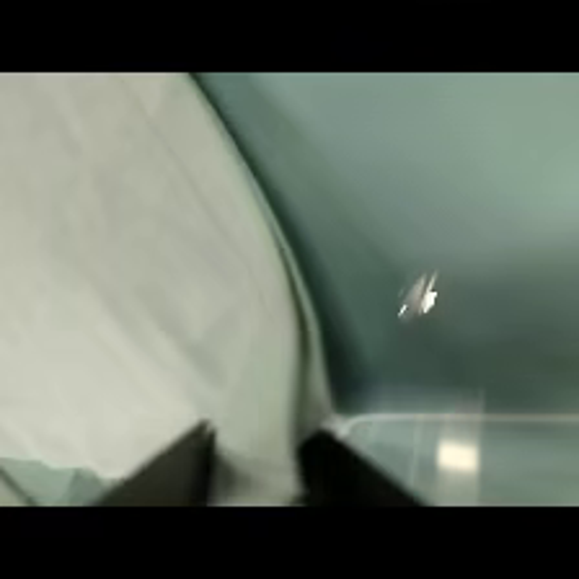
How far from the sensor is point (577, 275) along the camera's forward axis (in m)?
0.116

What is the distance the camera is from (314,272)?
150 millimetres

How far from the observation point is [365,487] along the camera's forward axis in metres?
0.139
